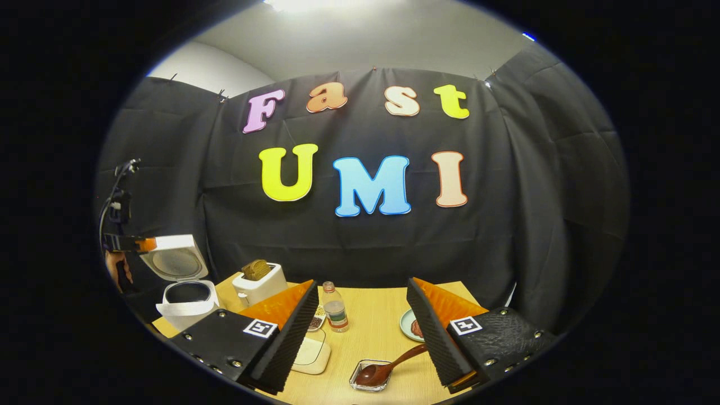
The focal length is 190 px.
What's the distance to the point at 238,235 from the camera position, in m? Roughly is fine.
I'd estimate 0.86 m.
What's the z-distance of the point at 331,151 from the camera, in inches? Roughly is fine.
35 in, roughly.
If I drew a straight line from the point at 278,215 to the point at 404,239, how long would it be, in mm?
Roughly 667 mm in a straight line.
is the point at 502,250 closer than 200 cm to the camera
yes
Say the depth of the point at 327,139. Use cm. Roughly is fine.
Roughly 88 cm.
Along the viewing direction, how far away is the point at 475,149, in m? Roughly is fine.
0.82 m or so.
